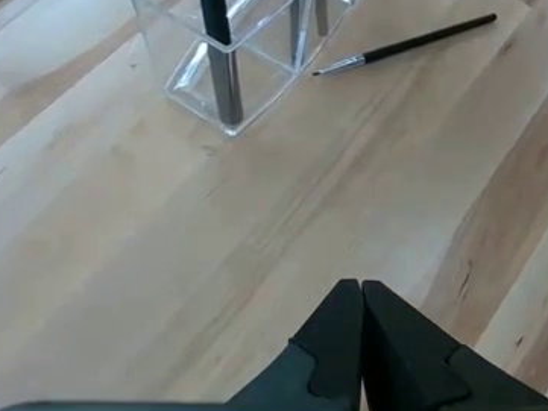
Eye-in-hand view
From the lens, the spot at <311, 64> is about 30.7 cm away.
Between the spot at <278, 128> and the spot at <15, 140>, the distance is 14.3 cm.
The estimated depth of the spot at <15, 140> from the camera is 28.1 cm.
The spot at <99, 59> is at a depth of 30.2 cm.
